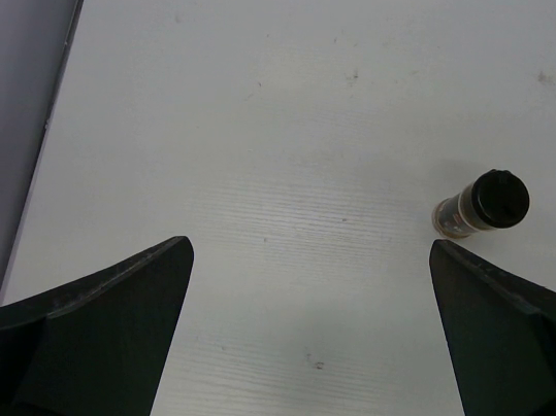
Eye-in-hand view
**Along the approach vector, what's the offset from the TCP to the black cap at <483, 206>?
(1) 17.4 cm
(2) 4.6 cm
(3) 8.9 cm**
3

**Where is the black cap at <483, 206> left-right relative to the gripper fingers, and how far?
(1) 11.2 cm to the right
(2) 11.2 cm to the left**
1

